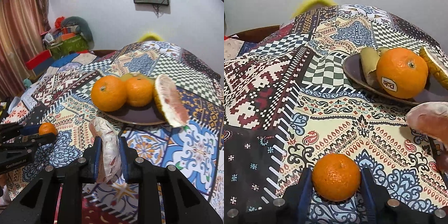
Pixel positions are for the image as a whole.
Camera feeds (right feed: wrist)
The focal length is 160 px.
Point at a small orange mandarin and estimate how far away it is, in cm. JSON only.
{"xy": [336, 176], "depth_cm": 10.5}
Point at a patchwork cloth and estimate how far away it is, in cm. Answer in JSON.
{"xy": [259, 100], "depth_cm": 16.5}
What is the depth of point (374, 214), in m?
0.073
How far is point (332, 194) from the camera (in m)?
0.105
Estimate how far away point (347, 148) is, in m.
0.150
